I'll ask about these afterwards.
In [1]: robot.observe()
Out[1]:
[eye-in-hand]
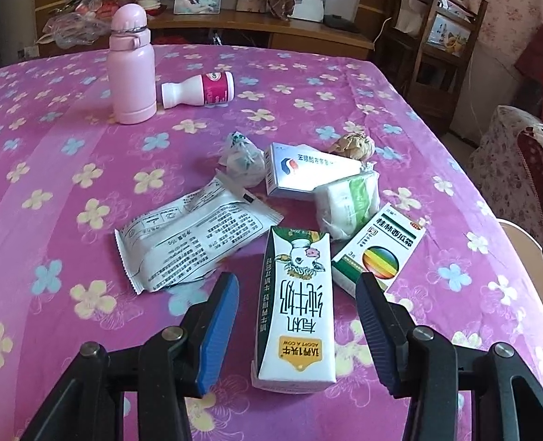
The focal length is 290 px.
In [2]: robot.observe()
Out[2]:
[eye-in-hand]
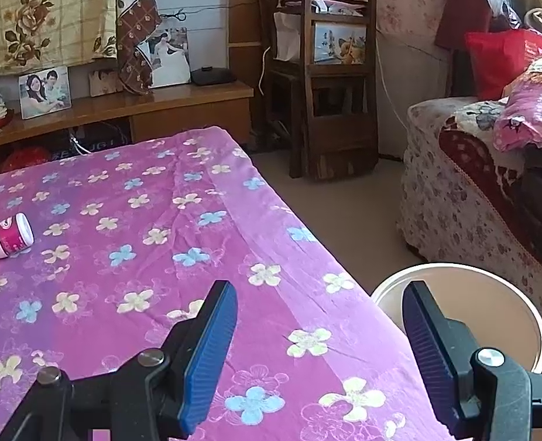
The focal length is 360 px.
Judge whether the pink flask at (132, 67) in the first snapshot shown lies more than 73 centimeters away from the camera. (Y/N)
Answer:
N.
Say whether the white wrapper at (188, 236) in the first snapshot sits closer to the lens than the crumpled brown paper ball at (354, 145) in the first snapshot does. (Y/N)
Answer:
Y.
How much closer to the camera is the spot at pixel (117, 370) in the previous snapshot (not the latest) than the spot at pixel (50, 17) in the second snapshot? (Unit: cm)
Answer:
110.9 centimeters.
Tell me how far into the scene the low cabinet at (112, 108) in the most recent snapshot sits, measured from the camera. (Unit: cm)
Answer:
About 135.5 centimeters.
